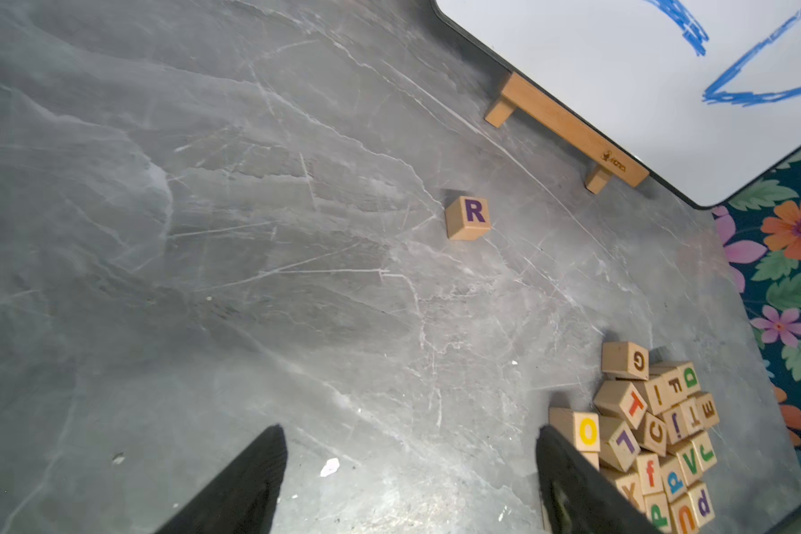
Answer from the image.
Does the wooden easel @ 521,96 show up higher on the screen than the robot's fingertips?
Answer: Yes.
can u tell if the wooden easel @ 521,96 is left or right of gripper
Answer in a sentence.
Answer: To grasp the wooden easel @ 521,96, the jaws have to slide right.
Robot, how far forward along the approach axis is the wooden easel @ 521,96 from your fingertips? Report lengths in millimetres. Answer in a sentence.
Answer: Only counting the approach direction, the wooden easel @ 521,96 is forward of the fingertip plane by 286 mm.
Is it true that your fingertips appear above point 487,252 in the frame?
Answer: No.
